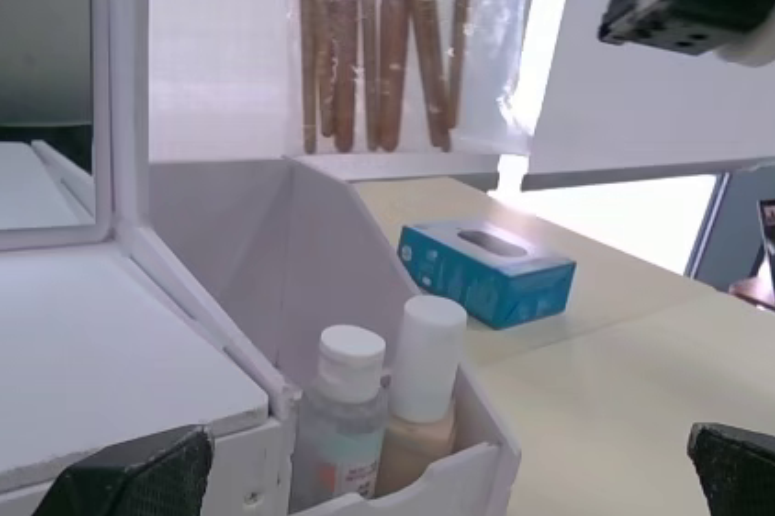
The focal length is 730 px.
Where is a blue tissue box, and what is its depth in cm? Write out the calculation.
Position in the image: (485, 269)
Edge pixels: (399, 240), (564, 307)
Span in the image = √((564 − 399)² + (307 − 240)²) = 178 px
Physical span ≈ 14.5 cm
Distance from the camera = focal length × physical span ÷ span in the image = 730 × 14.5 ÷ 178 = 59.5 cm
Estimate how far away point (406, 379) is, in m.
0.273
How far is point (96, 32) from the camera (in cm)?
23.4
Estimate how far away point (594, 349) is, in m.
0.546
